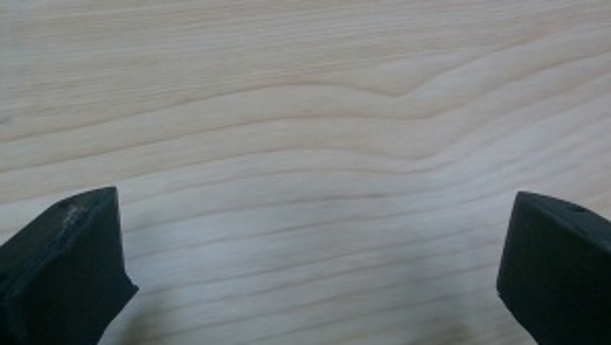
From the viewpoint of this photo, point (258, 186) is 5in away.
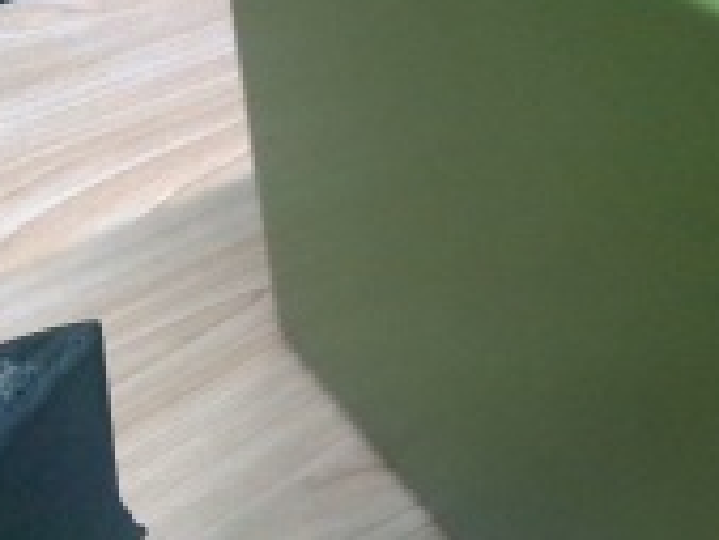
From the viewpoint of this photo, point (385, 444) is 8in away.
